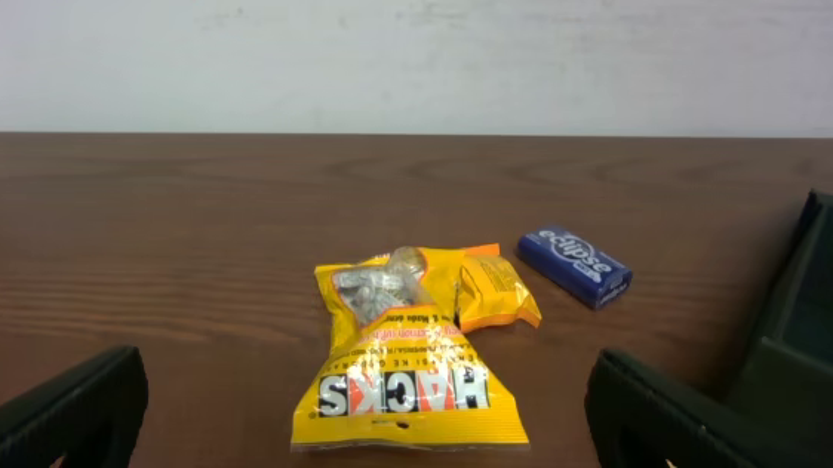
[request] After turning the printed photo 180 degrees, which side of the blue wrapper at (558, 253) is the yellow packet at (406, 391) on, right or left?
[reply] Right.
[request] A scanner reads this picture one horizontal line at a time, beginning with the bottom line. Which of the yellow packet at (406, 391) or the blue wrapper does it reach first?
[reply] The yellow packet.
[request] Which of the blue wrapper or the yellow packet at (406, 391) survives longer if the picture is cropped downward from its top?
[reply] The yellow packet.
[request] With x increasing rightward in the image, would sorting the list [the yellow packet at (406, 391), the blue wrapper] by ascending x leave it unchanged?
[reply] Yes.
